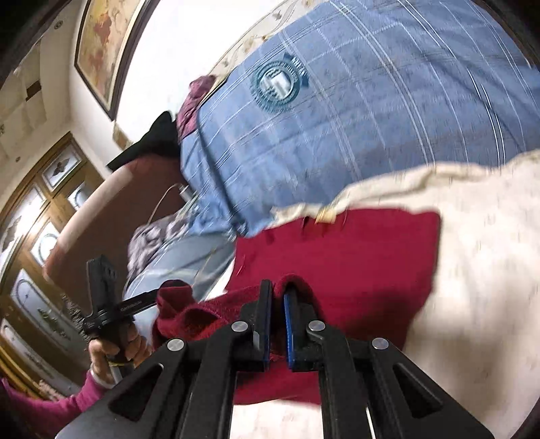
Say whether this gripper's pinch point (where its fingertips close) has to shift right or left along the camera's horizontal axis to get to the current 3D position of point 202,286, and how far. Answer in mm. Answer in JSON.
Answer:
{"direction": "left", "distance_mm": 208}

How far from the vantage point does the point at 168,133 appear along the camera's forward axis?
750 mm

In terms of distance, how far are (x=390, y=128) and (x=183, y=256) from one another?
2.124ft

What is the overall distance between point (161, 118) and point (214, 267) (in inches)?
29.36

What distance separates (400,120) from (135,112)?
1.415 meters

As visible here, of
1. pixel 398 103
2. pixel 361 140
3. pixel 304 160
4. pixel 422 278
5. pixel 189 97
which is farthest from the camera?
pixel 189 97

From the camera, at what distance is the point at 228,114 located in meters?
0.506

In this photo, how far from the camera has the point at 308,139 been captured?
1.353ft

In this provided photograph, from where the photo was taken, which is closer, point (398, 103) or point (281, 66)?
point (398, 103)

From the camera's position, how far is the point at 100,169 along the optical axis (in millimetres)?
1314

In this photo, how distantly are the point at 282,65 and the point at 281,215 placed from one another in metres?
0.380

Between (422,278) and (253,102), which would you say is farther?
(253,102)

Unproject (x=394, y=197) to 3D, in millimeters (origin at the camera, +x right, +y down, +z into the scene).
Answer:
(226, -61, 337)

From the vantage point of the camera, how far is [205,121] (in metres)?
0.572

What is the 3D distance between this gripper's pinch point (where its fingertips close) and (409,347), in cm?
16.3

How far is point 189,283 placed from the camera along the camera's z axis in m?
0.573

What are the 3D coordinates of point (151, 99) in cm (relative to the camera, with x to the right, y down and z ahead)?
(-65.9, -71.3, 82.8)

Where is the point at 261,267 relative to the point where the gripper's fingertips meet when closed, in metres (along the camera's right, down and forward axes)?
(-0.022, 0.037, 0.274)

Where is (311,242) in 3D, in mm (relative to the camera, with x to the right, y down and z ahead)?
(71, 23, 379)

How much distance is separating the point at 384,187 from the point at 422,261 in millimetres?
182

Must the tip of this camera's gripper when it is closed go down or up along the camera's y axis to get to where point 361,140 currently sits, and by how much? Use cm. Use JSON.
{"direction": "up", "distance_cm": 20.4}

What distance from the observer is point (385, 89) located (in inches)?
10.31

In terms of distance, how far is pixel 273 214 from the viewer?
0.581m

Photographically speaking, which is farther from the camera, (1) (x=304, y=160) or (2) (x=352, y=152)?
(1) (x=304, y=160)

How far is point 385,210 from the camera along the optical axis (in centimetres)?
32.5

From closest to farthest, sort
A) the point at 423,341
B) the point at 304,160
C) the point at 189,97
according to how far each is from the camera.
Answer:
the point at 423,341, the point at 304,160, the point at 189,97

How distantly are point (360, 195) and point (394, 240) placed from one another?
143mm
